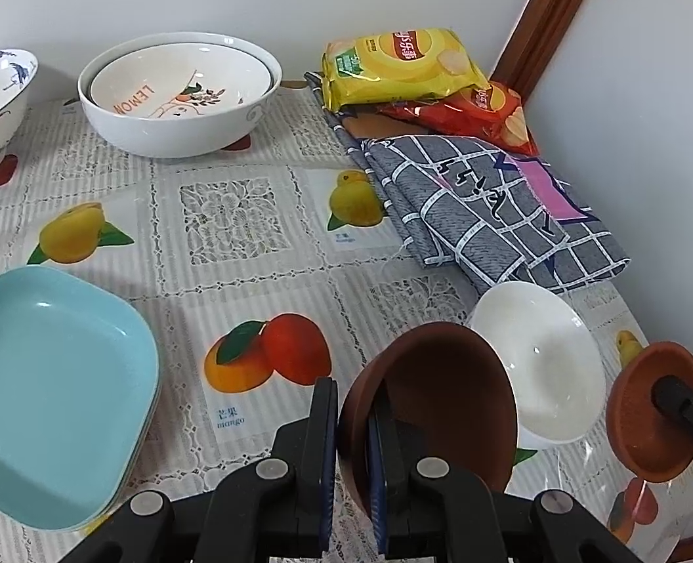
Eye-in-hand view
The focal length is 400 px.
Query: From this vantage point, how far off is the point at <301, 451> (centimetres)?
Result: 8.6
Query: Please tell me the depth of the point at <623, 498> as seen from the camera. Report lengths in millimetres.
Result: 255
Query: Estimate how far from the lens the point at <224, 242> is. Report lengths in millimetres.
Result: 299
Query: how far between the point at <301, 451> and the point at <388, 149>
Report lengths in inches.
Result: 12.1
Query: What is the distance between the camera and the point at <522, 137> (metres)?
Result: 0.439
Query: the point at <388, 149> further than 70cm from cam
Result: no
